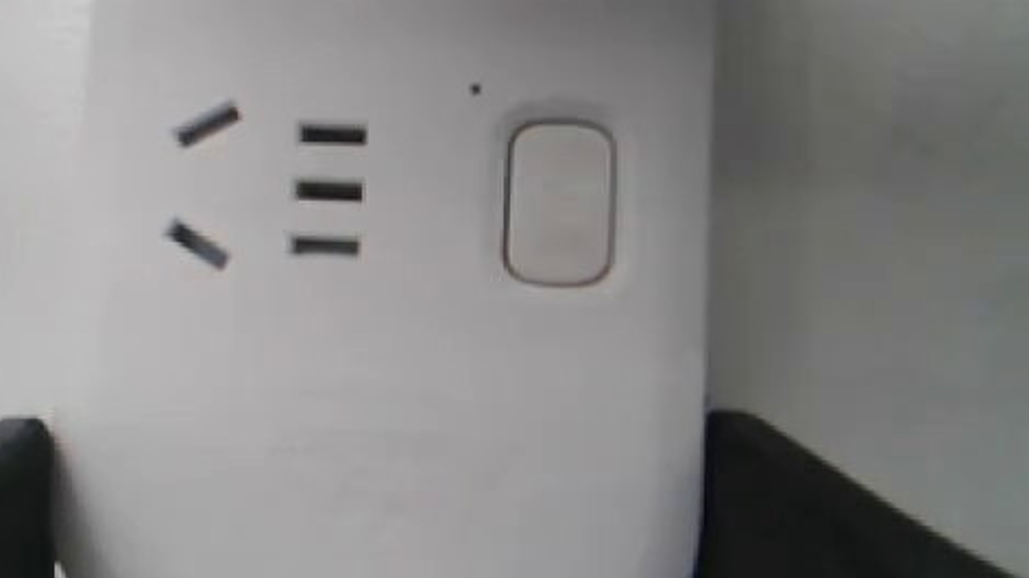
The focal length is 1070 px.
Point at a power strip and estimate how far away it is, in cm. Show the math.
Position in the image: (380, 419)
Edges: (84, 216), (705, 232)
Span in pixels = √((705 - 84)² + (232 - 216)²) = 621 px
Physical span ≈ 6.7 cm
Distance = focal length × physical span / span in pixels = 1070 × 6.7 / 621 = 11.5 cm
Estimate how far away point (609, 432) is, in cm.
10.8
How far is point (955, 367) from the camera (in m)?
0.133
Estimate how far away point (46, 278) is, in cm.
14.6
